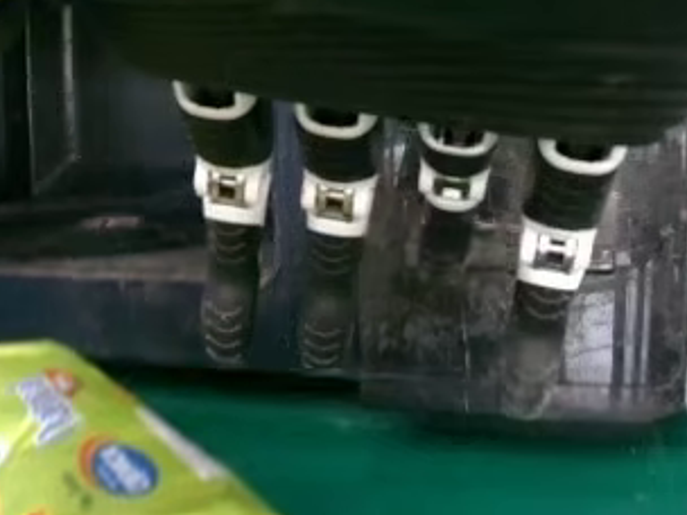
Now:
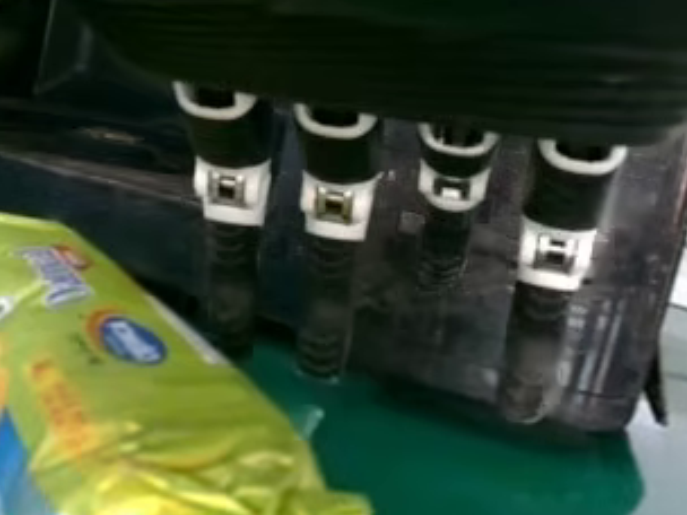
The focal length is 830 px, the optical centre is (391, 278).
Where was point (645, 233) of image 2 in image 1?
[657, 211]
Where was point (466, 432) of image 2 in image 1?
[519, 450]
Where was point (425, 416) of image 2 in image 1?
[474, 443]
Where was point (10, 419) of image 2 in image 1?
out of view
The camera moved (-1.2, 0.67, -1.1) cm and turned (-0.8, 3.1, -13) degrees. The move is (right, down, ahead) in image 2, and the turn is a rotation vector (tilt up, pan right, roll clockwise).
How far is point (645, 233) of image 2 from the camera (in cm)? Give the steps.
In image 1: (657, 211)
Lens distortion: too large to triangulate
Depth ≈ 26.3 cm
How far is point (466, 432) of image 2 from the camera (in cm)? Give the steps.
In image 1: (519, 450)
Lens distortion: small
Without the rotation = (519, 450) rotated by (0.8, -3.1, 13) degrees = (433, 456)
Shift in x = 433 - 466 = -33 px
Pixels from centre = 433 - 391 = 42 px
Depth = (focal length * move right - pixels from centre * move ahead) / shift = (830 * (-1.2) - 42 * (-1.1)) / (-33) = (-996 - (-46.2)) / (-33) = -949.8 / (-33) = 28.8 cm
